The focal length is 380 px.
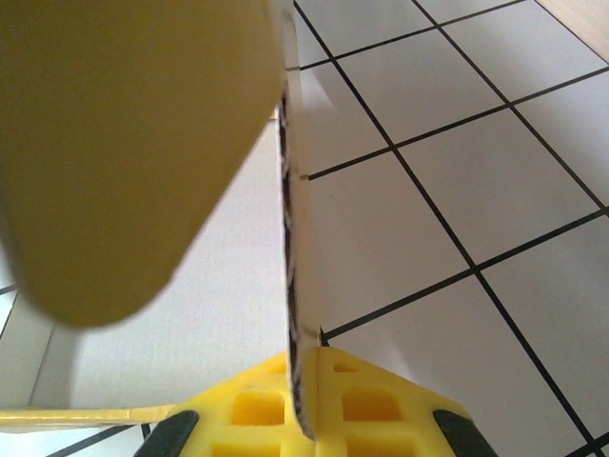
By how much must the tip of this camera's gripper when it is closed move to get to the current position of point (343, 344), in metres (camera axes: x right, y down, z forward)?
(0.019, 0.027, 0.113)

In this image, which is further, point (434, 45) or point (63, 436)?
point (434, 45)

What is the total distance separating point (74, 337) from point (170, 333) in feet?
0.18

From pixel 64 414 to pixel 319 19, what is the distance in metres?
0.34

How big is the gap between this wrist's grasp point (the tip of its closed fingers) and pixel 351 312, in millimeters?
123

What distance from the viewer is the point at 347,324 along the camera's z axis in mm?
210

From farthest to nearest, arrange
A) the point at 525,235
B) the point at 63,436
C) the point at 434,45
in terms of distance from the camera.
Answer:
1. the point at 434,45
2. the point at 525,235
3. the point at 63,436

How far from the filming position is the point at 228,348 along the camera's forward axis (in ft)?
0.67

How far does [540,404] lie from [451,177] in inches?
5.56

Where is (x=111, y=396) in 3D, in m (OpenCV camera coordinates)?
(-0.101, 0.086, 0.195)

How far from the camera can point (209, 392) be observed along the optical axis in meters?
0.07

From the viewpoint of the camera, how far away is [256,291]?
0.22 metres

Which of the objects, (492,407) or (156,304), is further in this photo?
(156,304)

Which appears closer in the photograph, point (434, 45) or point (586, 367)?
point (586, 367)

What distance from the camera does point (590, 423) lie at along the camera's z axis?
18.7 cm

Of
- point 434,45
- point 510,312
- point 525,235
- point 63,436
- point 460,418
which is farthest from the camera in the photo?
point 434,45

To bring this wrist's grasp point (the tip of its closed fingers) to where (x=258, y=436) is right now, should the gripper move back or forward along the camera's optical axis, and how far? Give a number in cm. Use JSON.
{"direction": "back", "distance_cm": 3.5}

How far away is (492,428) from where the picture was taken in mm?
186

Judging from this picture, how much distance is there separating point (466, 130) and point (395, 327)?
0.16m

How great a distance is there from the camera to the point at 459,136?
0.27 metres

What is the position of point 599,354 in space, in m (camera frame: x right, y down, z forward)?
(0.160, 0.066, 0.201)

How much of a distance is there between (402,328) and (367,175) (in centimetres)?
10.3

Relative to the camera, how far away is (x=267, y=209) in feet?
0.80

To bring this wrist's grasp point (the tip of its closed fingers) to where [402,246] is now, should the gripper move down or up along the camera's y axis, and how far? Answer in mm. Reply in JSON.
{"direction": "up", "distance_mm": 26}

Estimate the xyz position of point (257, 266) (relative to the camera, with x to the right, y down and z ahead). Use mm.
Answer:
(-28, 20, 227)

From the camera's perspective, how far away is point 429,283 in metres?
0.22

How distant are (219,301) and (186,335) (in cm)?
2.6
